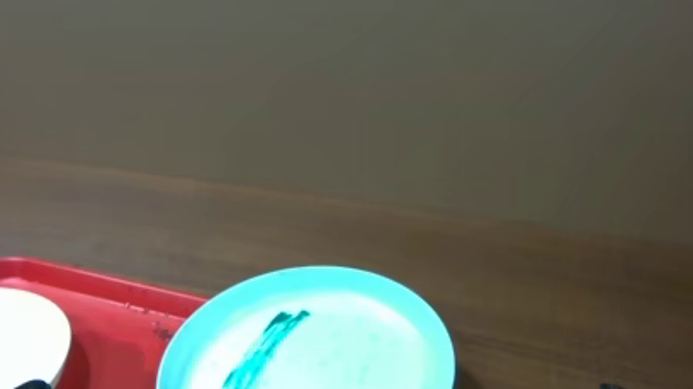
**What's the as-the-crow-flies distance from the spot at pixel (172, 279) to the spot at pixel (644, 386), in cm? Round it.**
38

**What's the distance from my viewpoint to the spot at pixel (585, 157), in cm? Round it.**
57

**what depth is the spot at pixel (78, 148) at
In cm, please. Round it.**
73

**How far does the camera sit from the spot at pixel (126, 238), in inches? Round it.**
21

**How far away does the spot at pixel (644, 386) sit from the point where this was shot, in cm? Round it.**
38

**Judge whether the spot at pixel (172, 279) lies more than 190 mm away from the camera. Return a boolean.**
true

